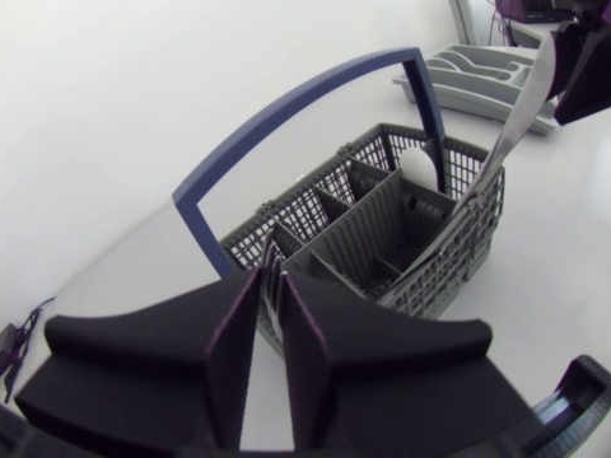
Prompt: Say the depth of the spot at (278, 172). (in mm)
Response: 547

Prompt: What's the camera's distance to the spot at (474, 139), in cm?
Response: 39.3

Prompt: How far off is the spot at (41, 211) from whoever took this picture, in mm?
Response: 480

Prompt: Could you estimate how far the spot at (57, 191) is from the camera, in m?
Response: 0.490

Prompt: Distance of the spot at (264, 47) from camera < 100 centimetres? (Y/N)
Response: Y

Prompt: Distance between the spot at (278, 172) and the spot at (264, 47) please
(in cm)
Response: 35.5

